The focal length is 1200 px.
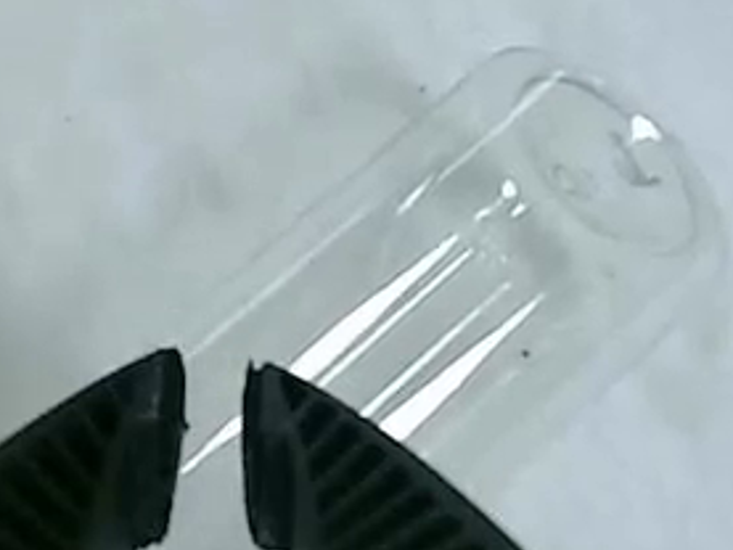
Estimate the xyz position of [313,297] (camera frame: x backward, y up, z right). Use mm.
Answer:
(-176, -3, -8)

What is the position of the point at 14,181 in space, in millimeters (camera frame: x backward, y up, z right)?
(-169, 14, -51)

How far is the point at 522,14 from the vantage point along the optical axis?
19.0cm

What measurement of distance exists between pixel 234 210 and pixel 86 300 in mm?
25

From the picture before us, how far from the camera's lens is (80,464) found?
0.11m

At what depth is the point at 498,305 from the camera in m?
0.18

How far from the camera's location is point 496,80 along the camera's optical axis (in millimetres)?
187

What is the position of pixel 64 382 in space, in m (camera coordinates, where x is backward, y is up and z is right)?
(-0.165, -0.015, -0.042)

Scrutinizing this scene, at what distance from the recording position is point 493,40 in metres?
0.19

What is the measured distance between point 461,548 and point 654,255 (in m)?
0.09

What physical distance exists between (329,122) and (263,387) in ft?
0.20

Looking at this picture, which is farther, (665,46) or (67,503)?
(665,46)

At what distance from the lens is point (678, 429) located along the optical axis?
0.18 meters

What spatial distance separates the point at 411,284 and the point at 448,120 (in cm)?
2.6

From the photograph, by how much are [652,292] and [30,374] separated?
0.305ft

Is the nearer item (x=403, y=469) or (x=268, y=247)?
(x=403, y=469)

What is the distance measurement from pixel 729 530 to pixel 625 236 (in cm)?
4.5

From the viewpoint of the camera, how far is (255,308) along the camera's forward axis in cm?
17.3

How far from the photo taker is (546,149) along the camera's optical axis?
0.19 metres

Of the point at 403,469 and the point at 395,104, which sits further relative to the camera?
the point at 395,104

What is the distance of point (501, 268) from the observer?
18.3cm
